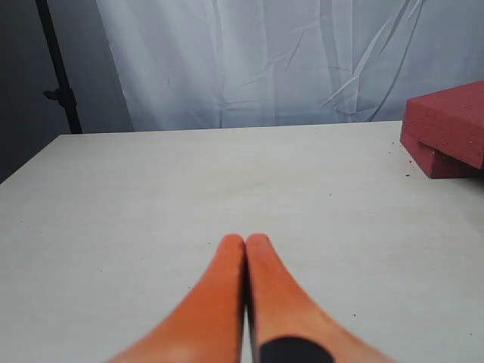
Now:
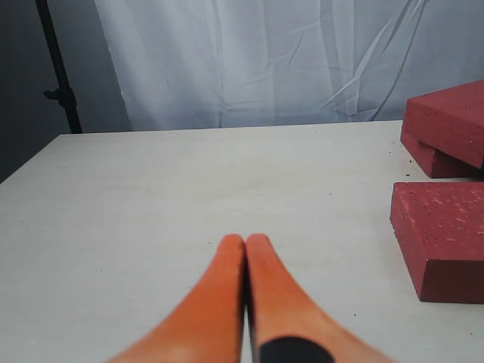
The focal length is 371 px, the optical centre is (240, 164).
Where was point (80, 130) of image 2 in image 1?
[80, 130]
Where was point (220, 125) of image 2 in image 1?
[221, 125]
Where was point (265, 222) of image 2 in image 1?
[266, 223]
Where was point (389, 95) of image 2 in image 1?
[388, 95]
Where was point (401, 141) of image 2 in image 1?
[400, 141]
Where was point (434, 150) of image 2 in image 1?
[434, 151]
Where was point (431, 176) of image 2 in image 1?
[431, 177]
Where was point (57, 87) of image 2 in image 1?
[57, 87]
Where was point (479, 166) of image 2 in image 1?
[479, 167]
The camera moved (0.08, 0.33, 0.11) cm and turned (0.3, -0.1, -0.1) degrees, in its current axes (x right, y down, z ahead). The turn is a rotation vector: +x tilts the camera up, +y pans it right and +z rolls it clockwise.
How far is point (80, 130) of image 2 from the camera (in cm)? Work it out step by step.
Same point in image 1: (80, 130)
Lens distortion: small
Without the rotation = (80, 130) rotated by (-0.3, 0.1, 0.1) degrees = (81, 132)
Disparity in y = 132 - 130 = 2 px, too small to triangulate
Estimated depth ≈ 76.9 cm
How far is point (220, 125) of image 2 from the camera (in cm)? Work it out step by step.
Same point in image 1: (221, 125)
Lens distortion: small
Without the rotation = (221, 125) rotated by (-0.3, 0.1, 0.1) degrees = (222, 127)
Disparity in x = 222 - 220 = 2 px, too small to triangulate
Estimated depth ≈ 72.0 cm
